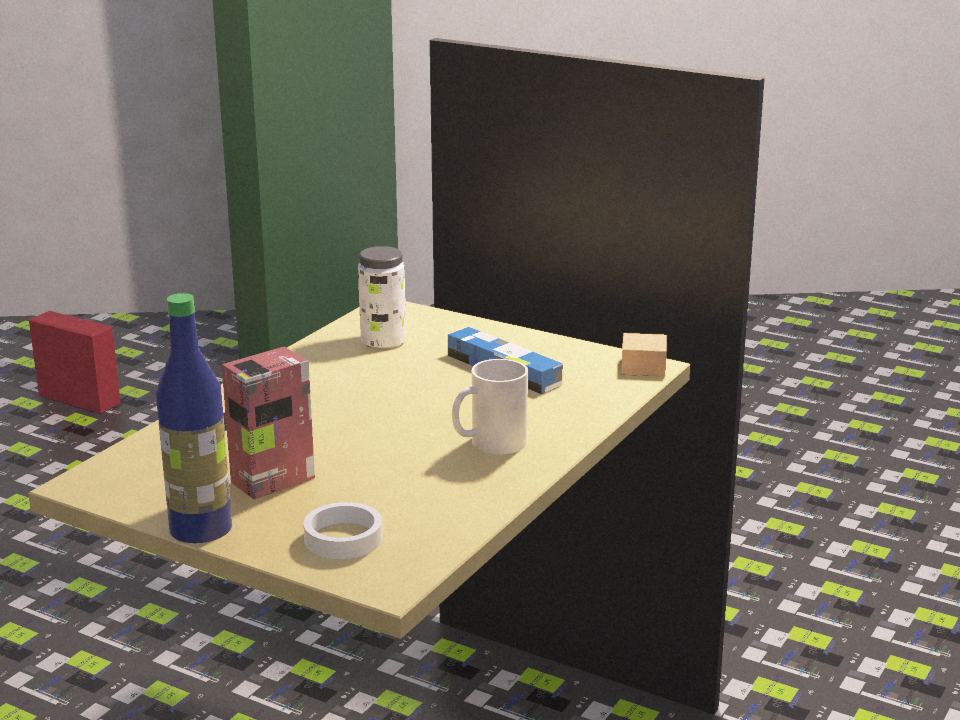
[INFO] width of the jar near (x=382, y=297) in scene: 7 cm
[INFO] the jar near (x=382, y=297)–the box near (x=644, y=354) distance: 41 cm
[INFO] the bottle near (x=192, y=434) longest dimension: 31 cm
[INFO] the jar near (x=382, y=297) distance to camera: 230 cm
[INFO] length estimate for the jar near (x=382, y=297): 16 cm
